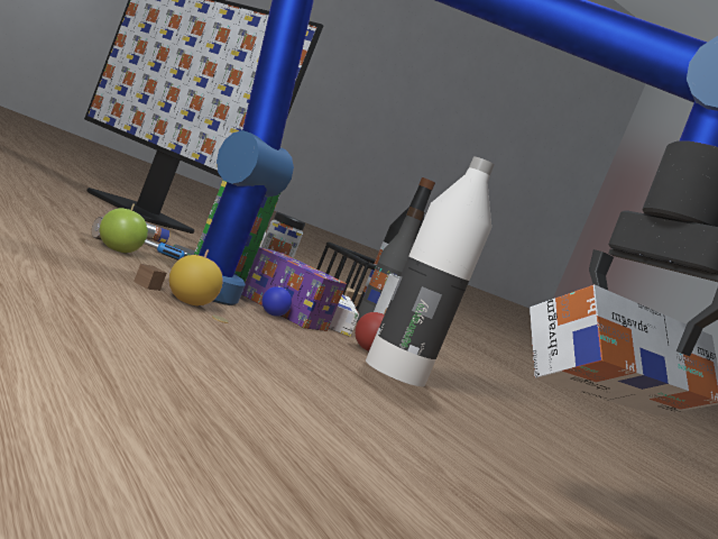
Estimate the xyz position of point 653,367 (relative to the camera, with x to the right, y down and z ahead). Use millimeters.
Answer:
(268, 90, 699)

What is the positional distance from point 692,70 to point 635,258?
0.186 metres

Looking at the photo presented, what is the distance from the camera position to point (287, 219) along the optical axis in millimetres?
1344

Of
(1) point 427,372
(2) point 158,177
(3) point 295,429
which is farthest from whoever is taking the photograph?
(2) point 158,177

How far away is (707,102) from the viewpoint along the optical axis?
71.2 centimetres

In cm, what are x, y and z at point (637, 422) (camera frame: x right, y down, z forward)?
(58.1, 32.0, 160.1)

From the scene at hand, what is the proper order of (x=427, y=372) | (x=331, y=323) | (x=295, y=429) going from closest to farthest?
(x=295, y=429), (x=427, y=372), (x=331, y=323)

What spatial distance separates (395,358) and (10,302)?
50.9cm

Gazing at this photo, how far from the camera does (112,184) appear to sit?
210.3cm

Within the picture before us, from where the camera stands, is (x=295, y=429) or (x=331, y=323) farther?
(x=331, y=323)

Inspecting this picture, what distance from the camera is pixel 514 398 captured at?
1249 mm

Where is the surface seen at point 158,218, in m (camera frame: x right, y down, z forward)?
(-0.440, -0.112, 1.637)

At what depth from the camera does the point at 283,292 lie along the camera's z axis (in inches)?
42.20

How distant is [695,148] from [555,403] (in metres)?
0.760

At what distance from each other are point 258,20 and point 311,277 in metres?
0.749

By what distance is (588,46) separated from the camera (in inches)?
31.42

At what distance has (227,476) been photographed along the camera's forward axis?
18.31 inches

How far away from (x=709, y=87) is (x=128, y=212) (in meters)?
0.751

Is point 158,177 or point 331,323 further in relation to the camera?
point 158,177

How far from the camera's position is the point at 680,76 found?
2.442 feet

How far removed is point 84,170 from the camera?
2.201 meters

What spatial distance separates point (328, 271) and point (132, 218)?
1.935ft
